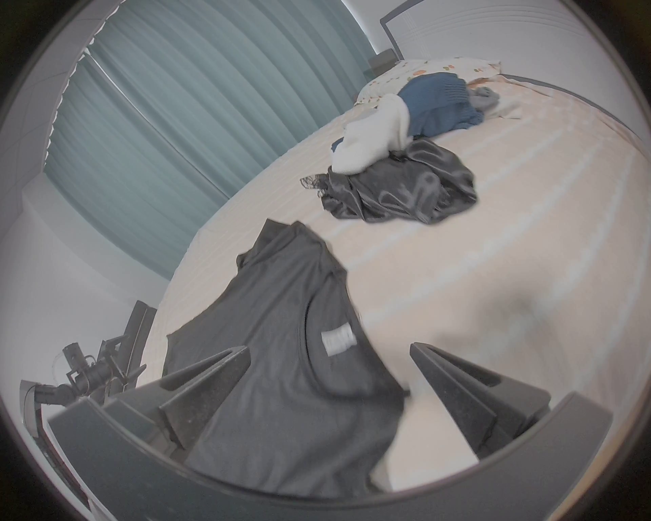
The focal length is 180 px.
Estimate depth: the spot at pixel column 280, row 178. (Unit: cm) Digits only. 65.1
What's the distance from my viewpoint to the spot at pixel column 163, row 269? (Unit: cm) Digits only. 180.6
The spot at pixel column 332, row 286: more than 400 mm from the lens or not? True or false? False.
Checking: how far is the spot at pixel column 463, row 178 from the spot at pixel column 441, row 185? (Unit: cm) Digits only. 3.0
